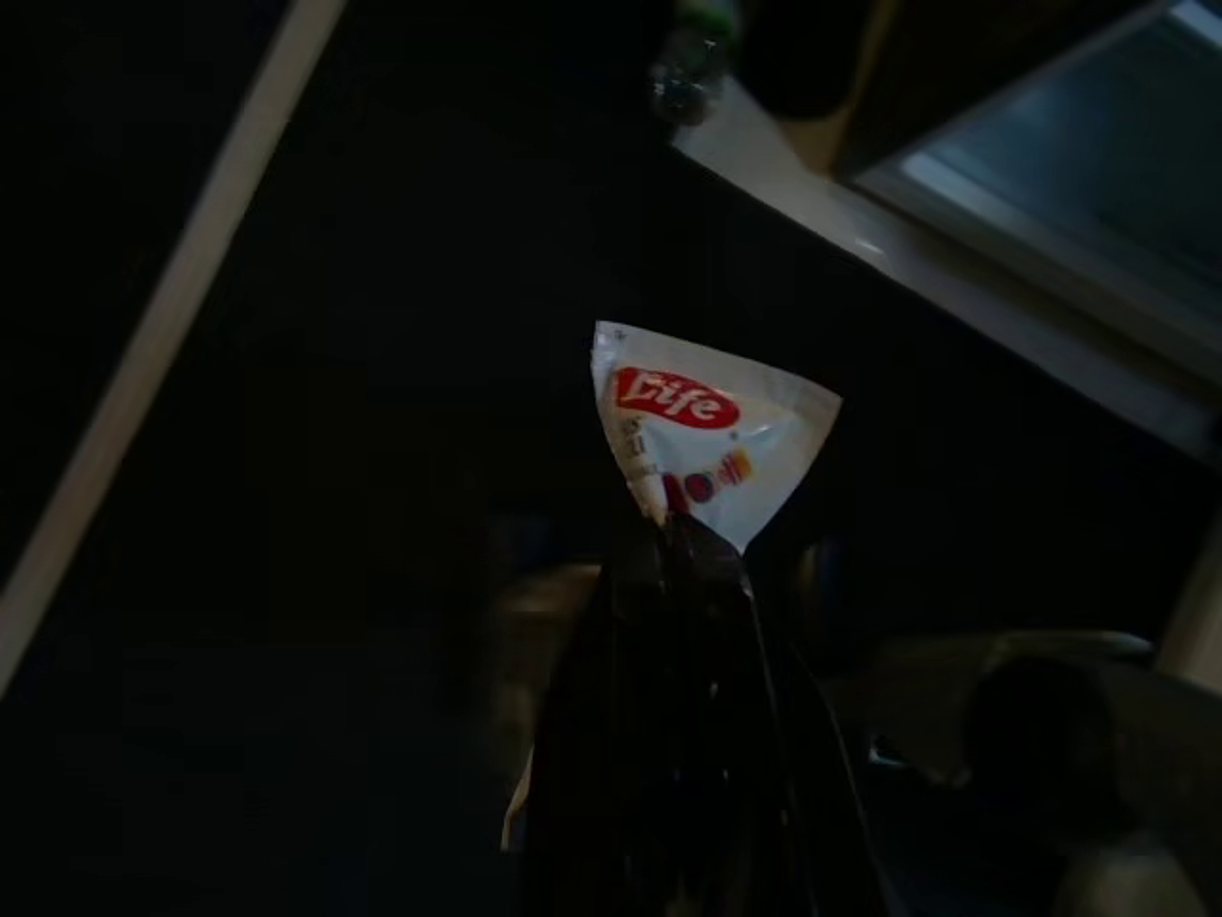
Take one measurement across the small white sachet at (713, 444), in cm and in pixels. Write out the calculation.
Physical size ~ 3.6 cm
Edge pixels: (596, 402), (805, 477)
Size in pixels = sqrt((805 - 596)**2 + (477 - 402)**2) = 222 px
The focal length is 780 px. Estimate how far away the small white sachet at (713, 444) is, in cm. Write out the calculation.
Distance = focal length * physical size / size in pixels = 780 * 3.6 / 222 = 12.6 cm
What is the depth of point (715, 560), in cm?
9.2
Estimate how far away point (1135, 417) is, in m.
0.688
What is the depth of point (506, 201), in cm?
55.4
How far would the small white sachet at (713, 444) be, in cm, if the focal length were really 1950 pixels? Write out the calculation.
Distance = focal length * physical size / size in pixels = 1950 * 3.6 / 222 = 31.6 cm
